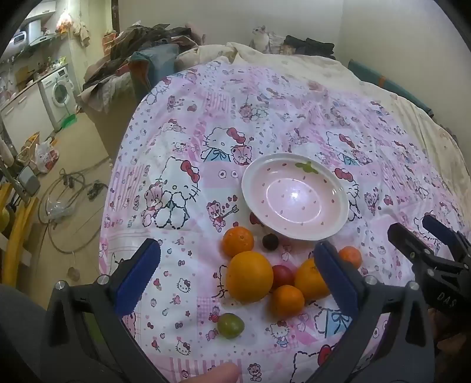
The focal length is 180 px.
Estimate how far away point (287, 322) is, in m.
0.175
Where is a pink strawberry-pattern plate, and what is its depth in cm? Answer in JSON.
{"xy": [256, 176], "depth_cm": 32.8}
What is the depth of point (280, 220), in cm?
28.2
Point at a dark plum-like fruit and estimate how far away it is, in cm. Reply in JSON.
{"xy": [270, 241], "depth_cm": 24.6}
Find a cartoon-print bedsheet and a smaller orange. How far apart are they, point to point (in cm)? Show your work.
Cartoon-print bedsheet: pixel (176, 123), depth ≈ 39.5 cm
Smaller orange: pixel (238, 241), depth ≈ 22.7 cm
Difference in the image plane ≈ 26.4 cm
Depth difference = 39.5 - 22.7 = 16.8 cm
Straight-line distance = sqrt(difference in the image plane^2 + depth difference^2) = sqrt(26.4^2 + 16.8^2) = 31.3 cm
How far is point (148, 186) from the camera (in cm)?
28.5
